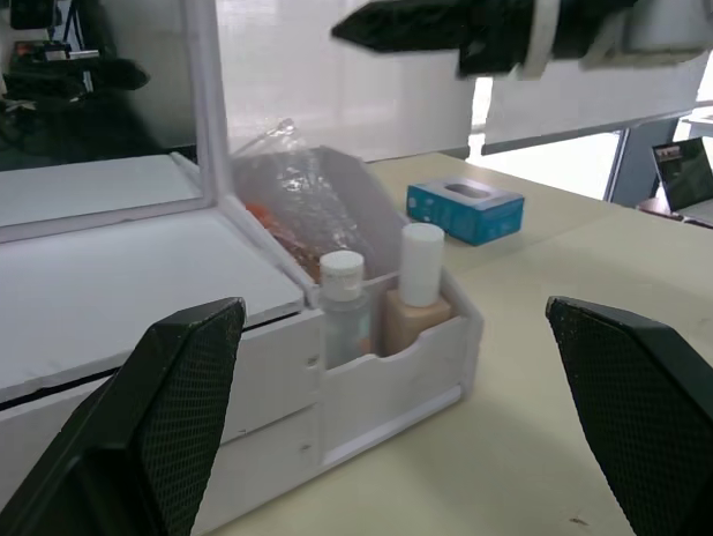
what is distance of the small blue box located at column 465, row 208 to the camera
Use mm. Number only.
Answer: 523
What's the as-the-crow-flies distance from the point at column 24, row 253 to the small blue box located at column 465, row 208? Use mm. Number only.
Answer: 420
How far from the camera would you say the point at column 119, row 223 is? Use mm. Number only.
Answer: 259
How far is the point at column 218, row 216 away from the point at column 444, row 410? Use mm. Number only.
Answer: 189
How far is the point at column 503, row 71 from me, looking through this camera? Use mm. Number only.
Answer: 261
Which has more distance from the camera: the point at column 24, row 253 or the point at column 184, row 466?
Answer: point at column 24, row 253
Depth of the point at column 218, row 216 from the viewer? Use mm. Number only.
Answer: 266
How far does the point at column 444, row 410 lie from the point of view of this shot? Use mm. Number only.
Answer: 300
